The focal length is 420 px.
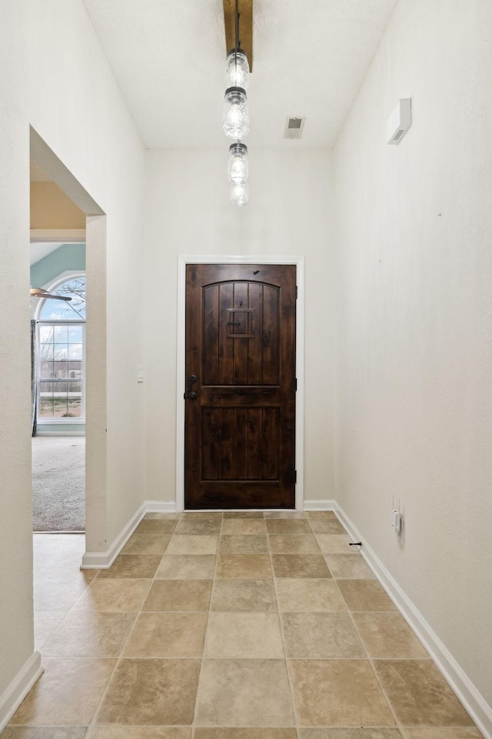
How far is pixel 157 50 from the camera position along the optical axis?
2.46 m

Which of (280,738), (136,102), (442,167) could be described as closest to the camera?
(280,738)

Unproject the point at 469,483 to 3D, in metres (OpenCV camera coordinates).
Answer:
(0.78, 0.40, 1.48)

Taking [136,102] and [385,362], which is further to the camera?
[136,102]

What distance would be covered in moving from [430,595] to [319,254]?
8.60ft

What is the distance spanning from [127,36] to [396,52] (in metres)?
1.45

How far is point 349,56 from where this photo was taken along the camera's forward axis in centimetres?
252

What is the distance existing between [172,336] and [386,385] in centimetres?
187

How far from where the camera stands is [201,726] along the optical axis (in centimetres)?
138

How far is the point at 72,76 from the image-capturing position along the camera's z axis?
2.01 meters

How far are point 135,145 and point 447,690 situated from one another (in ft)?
12.0

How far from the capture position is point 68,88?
1.96 meters

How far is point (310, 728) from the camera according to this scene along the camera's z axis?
137 centimetres

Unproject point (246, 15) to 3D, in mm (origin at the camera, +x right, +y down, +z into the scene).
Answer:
(2, -1731, 2076)

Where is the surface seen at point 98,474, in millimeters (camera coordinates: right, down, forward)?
(-878, 623, 2520)

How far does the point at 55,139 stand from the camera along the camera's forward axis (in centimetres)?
182

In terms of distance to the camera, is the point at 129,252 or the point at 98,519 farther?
the point at 129,252

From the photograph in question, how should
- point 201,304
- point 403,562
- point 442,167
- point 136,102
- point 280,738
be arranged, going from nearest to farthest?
1. point 280,738
2. point 442,167
3. point 403,562
4. point 136,102
5. point 201,304

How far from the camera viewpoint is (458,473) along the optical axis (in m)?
1.55

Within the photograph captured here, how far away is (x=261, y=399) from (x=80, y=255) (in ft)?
18.3

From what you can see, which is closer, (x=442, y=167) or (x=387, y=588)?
(x=442, y=167)

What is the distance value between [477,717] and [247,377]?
2509 mm

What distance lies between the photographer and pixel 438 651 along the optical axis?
5.46 feet
